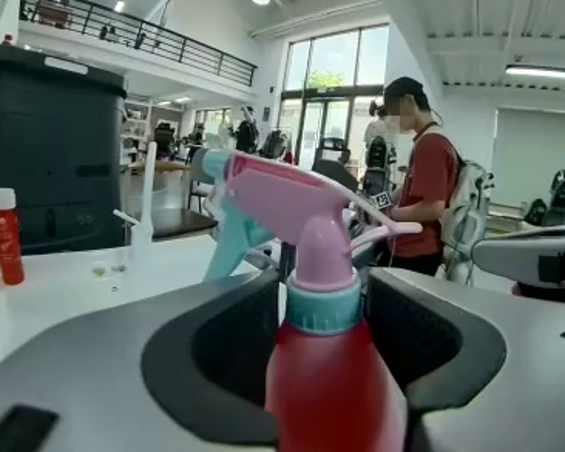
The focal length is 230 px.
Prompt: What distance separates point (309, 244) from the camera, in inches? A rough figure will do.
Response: 3 in

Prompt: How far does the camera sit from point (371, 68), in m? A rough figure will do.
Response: 4.24 m

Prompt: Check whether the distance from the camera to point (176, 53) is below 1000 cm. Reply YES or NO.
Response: YES

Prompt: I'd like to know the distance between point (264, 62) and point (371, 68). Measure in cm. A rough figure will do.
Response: 340 cm

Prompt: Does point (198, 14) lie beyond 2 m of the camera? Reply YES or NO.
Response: YES

